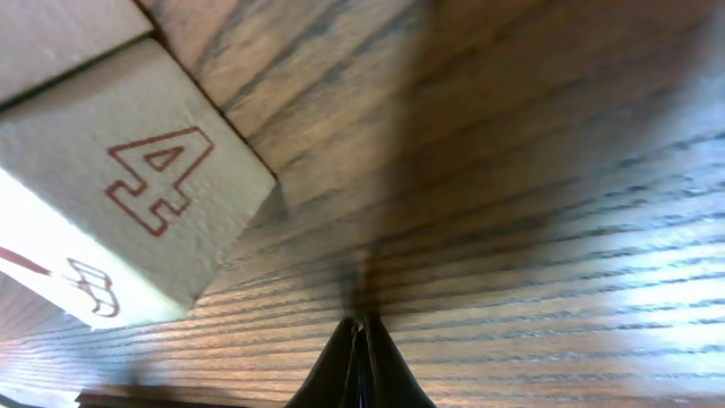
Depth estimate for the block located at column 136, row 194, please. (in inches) 1.8 inches
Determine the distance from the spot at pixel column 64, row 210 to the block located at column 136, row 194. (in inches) 0.3 inches
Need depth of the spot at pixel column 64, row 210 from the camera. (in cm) 4.0 centimetres
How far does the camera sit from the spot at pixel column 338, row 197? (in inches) 2.7 inches
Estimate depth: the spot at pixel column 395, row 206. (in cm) 6.6 centimetres
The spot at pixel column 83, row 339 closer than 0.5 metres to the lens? Yes
